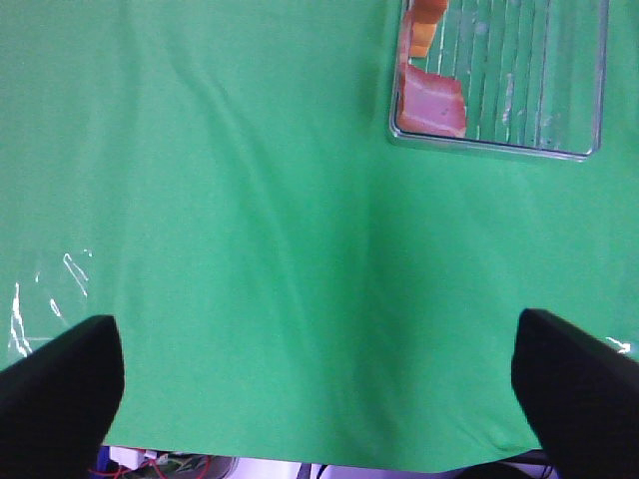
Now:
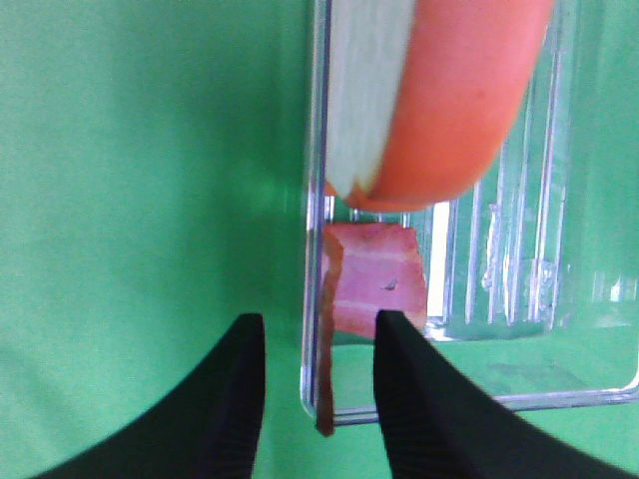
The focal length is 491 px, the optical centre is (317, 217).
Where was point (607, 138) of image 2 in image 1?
[585, 44]
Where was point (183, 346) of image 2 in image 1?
[326, 129]
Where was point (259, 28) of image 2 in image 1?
out of view
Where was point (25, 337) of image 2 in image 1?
[252, 110]
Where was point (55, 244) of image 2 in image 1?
[272, 67]
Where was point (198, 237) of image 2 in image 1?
[339, 72]
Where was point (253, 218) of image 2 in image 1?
[368, 66]
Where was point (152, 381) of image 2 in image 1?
[309, 144]
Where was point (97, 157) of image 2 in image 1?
[296, 27]
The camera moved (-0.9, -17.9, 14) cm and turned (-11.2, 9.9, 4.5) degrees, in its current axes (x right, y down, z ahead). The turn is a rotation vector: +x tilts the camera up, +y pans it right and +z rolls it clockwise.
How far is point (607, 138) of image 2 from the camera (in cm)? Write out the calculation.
Match in image 1: (585, 44)
Lens distortion: small
Corrected for the turn = (585, 44) rotated by (11.2, -9.9, -4.5) degrees = (485, -73)
Shift in y = -73 - 138 = -211 px
Pixels from centre = -73 - 217 = -290 px
Depth = (focal length · move down - pixels from centre · move ahead) / shift = (491 · (-17.9) - (-290) · 14) / (-211) = (-8788.9 - (-4060)) / (-211) = -4728.9 / (-211) = 22.4 cm
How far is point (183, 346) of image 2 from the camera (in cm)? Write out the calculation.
Match in image 1: (326, 129)
Lens distortion: small
Corrected for the turn = (326, 129) rotated by (11.2, -9.9, -4.5) degrees = (227, 26)
Shift in y = 26 - 346 = -320 px
Pixels from centre = 26 - 217 = -191 px
Depth = (focal length · move down - pixels from centre · move ahead) / shift = (491 · (-17.9) - (-191) · 14) / (-320) = (-8788.9 - (-2674)) / (-320) = -6114.9 / (-320) = 19.1 cm
